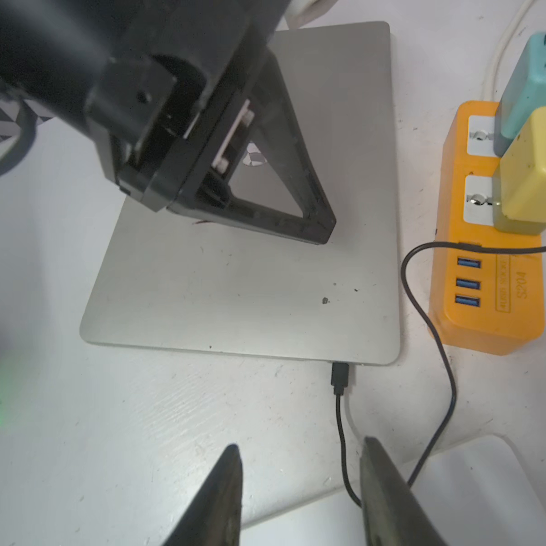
> How far ahead of your fingertips is the silver laptop located at (249,293), counting only the way the gripper faces?
A) 1.7 inches B) 2.8 inches C) 1.0 inches D) 4.8 inches
D
> The teal adapter located at (542,80): left or right of the hand?
A) right B) left
A
> The black charger plug located at (341,376), left of the hand or right of it?
A) right B) left
A
> Would you say the orange power strip located at (495,326) is less than 10 inches from the gripper's fingertips?
A) Yes B) No
A
> After going 5 inches forward, am I still short of the black charger plug located at (341,376)?
A) No B) Yes
A
> how much to nudge the hand left or right for the silver laptop located at (249,293)
I need it in inches.
left 0.6 inches
> Give the along-axis distance from the fingertip plane to the teal adapter located at (542,80).
A) 4.6 inches B) 0.5 inches C) 2.2 inches D) 1.0 inches
A
